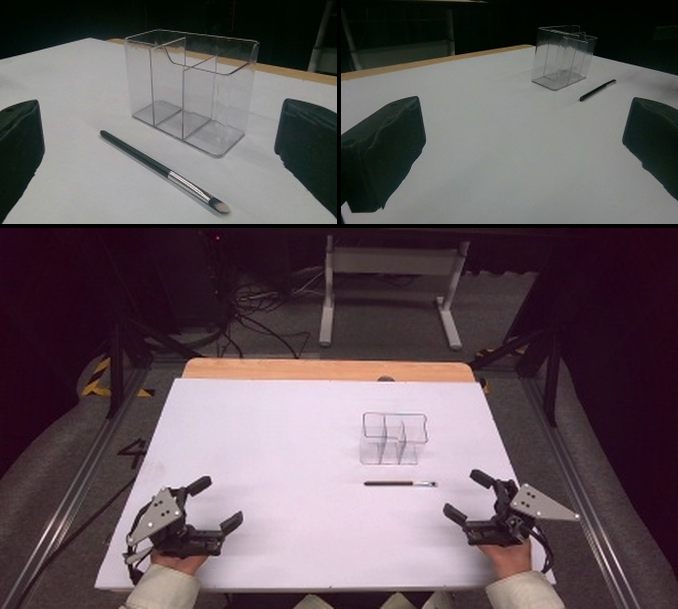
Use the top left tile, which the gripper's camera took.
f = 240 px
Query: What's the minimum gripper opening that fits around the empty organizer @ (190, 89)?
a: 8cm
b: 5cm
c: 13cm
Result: c
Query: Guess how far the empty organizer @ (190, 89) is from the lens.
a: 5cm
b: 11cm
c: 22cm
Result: c
